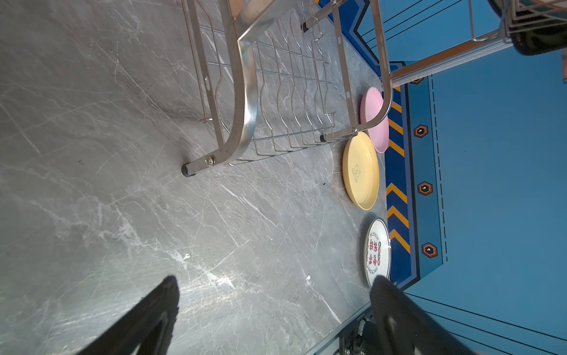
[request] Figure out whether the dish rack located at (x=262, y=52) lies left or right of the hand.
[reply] Left.
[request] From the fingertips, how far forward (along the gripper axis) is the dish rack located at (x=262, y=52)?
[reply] 33.9 cm.
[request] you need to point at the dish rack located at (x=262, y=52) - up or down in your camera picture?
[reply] Up.
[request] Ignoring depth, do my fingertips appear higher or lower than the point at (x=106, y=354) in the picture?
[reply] Higher.
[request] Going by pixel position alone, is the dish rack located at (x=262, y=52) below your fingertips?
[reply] No.
